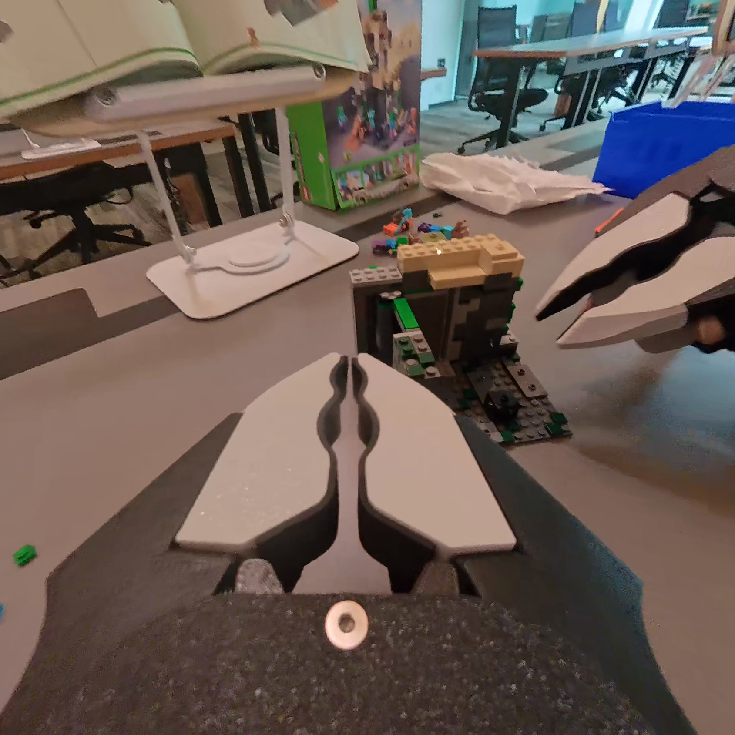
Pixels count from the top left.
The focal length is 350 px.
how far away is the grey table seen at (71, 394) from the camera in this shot 272 millimeters.
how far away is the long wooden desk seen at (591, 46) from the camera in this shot 2600 millimeters.
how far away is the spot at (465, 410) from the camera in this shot 250 millimeters.
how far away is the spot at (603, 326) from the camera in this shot 195 millimeters.
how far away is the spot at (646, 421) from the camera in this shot 244 millimeters.
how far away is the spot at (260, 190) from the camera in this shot 1490 millimeters.
